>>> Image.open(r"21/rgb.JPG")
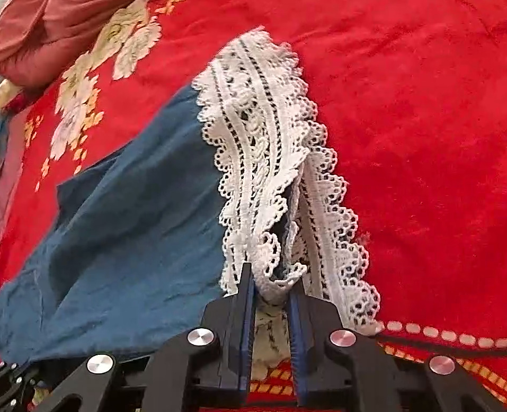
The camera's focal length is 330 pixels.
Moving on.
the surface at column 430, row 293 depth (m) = 0.12
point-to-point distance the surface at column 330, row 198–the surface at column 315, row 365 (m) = 0.10
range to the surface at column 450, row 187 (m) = 0.12
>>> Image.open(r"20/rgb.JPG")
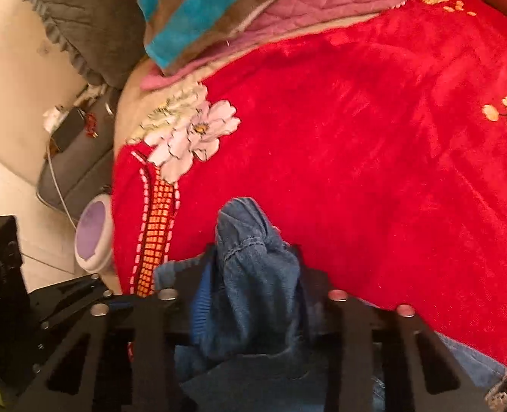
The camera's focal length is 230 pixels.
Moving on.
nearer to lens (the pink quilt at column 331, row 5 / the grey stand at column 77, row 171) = pink quilt
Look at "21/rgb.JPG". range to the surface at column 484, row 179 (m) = 0.12
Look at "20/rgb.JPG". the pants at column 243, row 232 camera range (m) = 0.10
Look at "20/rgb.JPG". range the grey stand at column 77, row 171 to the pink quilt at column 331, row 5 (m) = 0.77
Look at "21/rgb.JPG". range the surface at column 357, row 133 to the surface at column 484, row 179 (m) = 0.07
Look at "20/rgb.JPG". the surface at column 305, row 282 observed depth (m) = 0.09
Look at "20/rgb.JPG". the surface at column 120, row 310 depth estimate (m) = 0.07
